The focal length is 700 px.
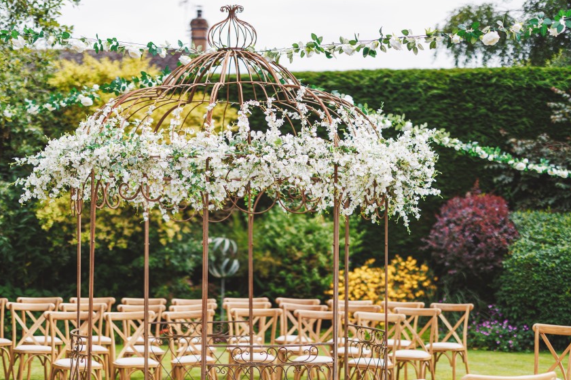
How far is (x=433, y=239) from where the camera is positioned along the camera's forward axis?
36.6 ft

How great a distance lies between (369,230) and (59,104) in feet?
19.7

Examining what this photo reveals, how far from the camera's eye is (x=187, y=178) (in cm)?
479

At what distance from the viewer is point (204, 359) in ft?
15.4

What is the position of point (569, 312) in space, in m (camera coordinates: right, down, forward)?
(3.95, 1.71, 9.82)

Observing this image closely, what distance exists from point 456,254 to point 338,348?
4.34 meters

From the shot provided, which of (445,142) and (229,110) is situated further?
(229,110)

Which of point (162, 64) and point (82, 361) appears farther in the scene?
point (162, 64)

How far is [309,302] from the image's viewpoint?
831cm

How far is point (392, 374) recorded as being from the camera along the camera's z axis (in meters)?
6.46

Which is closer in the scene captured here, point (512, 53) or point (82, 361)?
point (82, 361)

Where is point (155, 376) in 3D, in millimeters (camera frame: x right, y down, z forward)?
(-1238, 1777, 6589)

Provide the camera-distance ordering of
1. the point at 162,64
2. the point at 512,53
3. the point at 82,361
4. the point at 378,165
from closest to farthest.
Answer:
the point at 378,165, the point at 82,361, the point at 162,64, the point at 512,53

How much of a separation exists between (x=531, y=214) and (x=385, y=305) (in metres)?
6.25

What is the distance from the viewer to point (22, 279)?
36.0 ft

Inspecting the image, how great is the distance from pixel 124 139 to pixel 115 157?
151 millimetres

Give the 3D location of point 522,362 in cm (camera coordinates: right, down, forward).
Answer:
(308, 224, 914)

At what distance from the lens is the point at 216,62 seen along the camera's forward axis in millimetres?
5789

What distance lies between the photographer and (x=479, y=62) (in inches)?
783

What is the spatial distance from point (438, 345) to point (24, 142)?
22.0 ft

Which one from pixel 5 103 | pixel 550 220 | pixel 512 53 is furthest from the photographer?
pixel 512 53

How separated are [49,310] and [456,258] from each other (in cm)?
626

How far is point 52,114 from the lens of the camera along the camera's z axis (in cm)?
1067
